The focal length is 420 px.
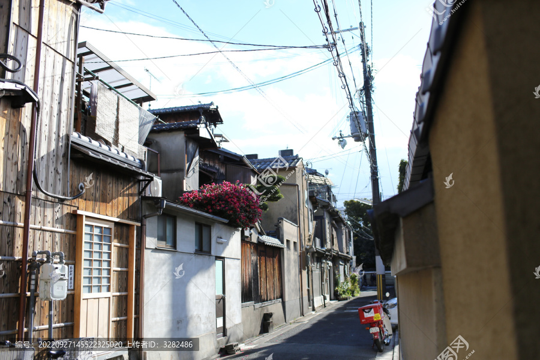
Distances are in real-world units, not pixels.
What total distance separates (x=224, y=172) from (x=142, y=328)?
11.1m

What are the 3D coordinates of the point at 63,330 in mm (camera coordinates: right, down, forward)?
(-3450, 2518, 7086)

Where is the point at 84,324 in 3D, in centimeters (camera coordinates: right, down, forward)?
(-326, 254, 747)

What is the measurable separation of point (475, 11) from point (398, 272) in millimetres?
2340

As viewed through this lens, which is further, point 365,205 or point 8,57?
point 365,205

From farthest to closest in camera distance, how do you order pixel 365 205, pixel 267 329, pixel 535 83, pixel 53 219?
1. pixel 365 205
2. pixel 267 329
3. pixel 53 219
4. pixel 535 83

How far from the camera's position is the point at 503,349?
1.92m

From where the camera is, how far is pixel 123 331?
338 inches

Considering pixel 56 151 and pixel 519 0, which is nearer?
pixel 519 0

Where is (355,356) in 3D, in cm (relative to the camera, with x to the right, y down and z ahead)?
(217, 449, 1079)

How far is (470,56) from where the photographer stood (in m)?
2.05

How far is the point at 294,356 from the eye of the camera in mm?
10859

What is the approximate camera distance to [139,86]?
12.7 meters

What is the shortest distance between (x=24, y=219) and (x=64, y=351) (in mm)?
2064

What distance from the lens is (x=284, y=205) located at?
25.2 metres

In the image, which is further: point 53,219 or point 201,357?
point 201,357

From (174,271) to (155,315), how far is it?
125 centimetres

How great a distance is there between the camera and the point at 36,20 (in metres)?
7.04

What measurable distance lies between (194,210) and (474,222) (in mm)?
9386

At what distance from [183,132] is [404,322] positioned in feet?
32.6

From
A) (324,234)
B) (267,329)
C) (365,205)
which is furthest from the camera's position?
(365,205)

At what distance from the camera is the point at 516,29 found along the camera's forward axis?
1989 mm

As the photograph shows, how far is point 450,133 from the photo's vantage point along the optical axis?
2352 millimetres
